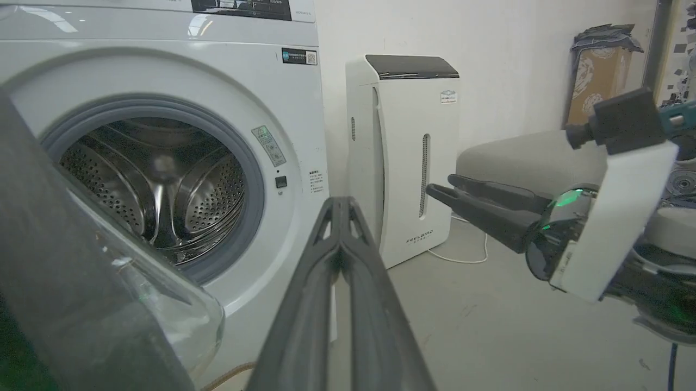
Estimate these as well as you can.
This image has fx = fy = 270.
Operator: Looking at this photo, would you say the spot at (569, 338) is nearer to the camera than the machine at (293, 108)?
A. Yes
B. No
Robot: B. No
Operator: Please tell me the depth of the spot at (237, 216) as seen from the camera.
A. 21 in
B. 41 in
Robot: A. 21 in
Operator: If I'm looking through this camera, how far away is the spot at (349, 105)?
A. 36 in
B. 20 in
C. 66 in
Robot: A. 36 in
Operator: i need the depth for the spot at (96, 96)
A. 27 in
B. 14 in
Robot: B. 14 in
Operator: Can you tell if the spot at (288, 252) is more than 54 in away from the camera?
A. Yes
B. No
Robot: B. No
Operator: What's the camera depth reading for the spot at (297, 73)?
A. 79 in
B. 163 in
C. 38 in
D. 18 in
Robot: D. 18 in
